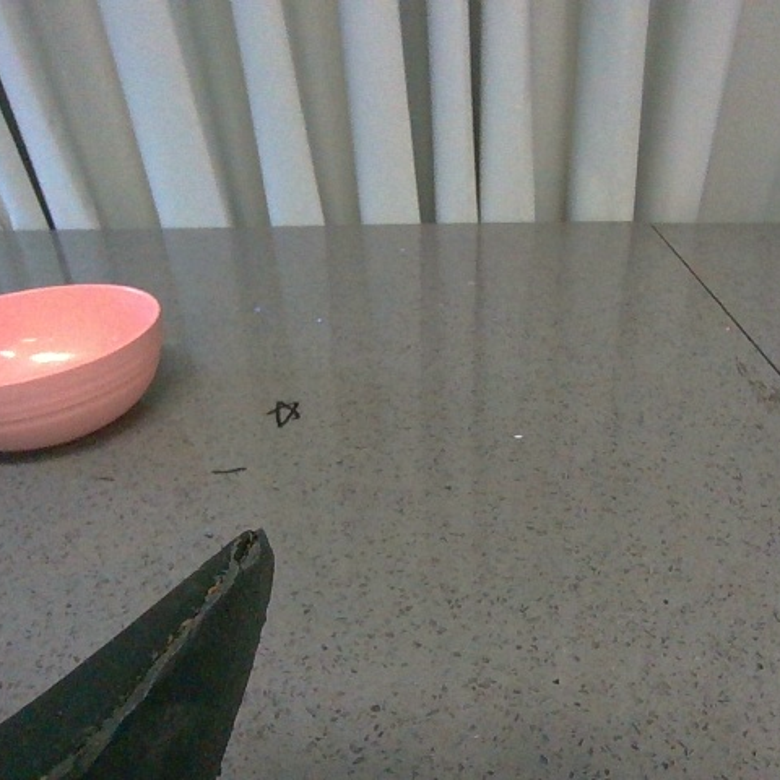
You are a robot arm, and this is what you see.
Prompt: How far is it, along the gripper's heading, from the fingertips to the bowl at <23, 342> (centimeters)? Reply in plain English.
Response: Ignoring sideways offset, the bowl at <23, 342> is ahead of the fingertips along the gripper's pointing direction by 28.5cm.

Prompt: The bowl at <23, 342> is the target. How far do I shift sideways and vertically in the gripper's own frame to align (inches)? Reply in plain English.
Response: The in-plane displacement from the gripper axis to the bowl at <23, 342> amounts to 11.1in to the left and 3.9in down.

